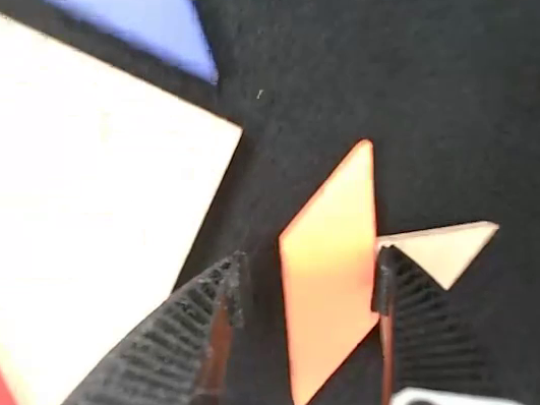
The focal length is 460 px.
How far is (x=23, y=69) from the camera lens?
0.118 meters

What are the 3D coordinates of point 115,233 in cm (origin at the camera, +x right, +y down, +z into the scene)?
(-4.1, 0.8, 12.4)

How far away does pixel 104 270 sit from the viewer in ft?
0.410

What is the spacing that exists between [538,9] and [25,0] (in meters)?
0.136

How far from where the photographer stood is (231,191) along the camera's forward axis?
4.99 inches

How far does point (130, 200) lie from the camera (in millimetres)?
124

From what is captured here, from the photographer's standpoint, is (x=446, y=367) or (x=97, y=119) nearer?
(x=446, y=367)

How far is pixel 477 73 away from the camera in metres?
0.128

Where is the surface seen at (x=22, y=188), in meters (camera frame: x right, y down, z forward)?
(-0.064, -0.004, 0.122)

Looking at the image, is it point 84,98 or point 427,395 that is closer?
point 427,395

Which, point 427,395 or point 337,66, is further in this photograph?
point 337,66

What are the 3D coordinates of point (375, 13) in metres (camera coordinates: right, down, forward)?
(0.029, -0.051, 0.124)

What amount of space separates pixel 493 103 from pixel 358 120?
0.039 meters

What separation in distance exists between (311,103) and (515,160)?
0.061 m

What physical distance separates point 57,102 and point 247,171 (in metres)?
0.051

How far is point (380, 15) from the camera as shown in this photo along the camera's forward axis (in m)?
0.125

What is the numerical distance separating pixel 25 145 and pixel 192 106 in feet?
0.144

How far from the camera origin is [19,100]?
0.393 ft

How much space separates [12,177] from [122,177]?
2.7cm

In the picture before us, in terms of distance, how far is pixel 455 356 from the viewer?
0.086 m

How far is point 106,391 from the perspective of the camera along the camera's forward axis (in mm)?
85
